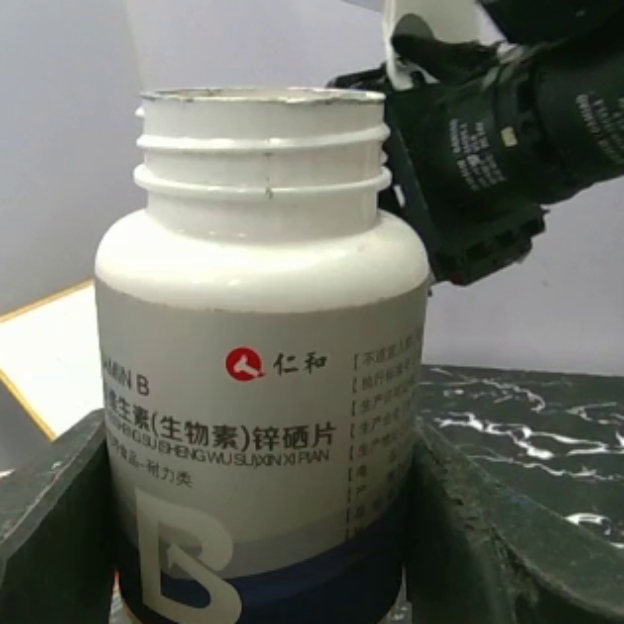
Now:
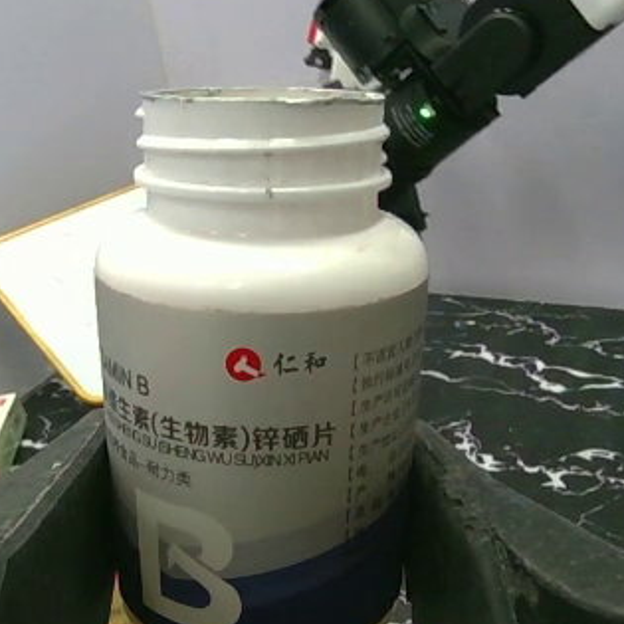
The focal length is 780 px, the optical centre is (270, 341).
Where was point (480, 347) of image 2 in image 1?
[468, 416]
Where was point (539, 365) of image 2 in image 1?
[526, 432]
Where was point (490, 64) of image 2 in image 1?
moved
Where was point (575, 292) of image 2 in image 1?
[560, 359]
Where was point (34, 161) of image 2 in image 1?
[33, 244]
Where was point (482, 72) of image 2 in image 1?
moved
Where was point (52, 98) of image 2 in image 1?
[51, 183]
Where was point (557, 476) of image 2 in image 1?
hidden
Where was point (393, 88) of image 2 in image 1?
hidden
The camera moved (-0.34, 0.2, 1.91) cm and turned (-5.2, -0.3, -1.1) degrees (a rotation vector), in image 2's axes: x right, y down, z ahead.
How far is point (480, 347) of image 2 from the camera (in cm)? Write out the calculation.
Match in image 1: (468, 416)
Lens distortion: small
Corrected for the turn = (468, 416) rotated by (5.2, 0.3, 1.1) degrees = (471, 349)
Shift in x = 471 - 480 = -9 px, too small to triangulate
Depth by eye ≈ 67.8 cm
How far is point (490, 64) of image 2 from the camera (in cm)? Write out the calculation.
Match in image 1: it moved, so can't triangulate
Depth by eye ≈ 40.9 cm
